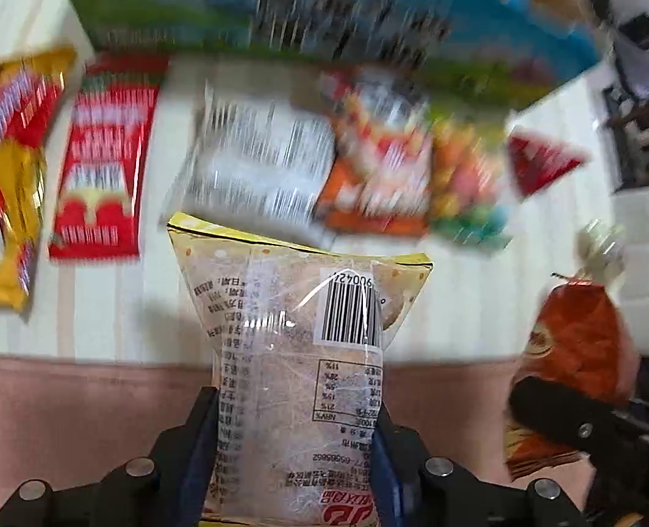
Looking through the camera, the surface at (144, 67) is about 7.5 inches away.
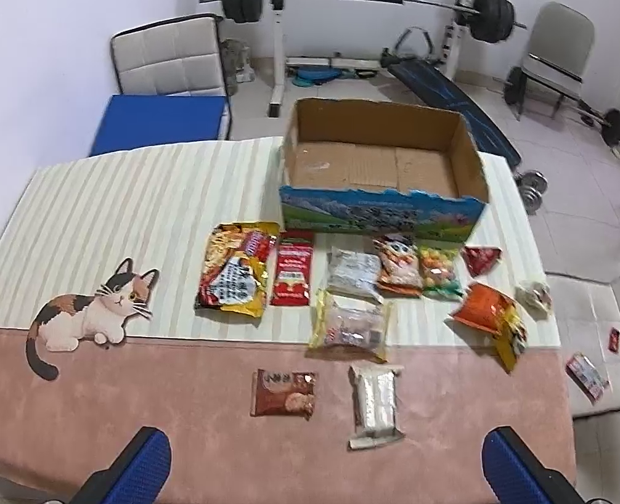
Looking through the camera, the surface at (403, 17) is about 73.3 inches away.
